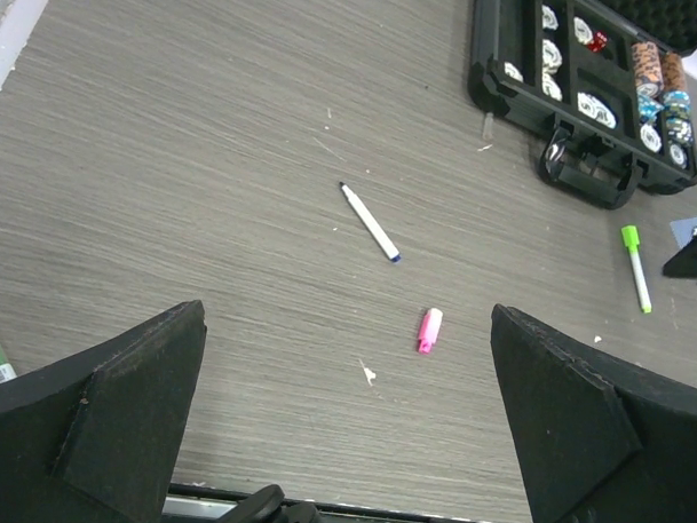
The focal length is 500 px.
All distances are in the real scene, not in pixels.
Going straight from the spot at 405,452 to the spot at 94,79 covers 15.1 inches.
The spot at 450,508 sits 15.7 inches from the camera.
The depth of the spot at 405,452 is 15.7 inches.
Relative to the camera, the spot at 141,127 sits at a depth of 15.3 inches.
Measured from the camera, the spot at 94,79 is 15.2 inches away.
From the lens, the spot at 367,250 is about 17.4 inches away.
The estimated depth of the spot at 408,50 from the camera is 21.3 inches.
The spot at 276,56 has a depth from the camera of 18.3 inches.
